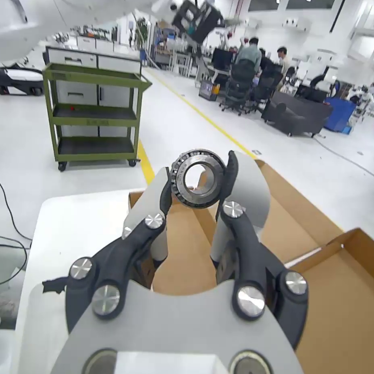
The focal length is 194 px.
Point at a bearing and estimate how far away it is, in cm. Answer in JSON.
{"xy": [178, 182], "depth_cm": 12.8}
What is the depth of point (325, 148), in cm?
337.0
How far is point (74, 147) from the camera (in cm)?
168.3
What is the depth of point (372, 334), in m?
0.27
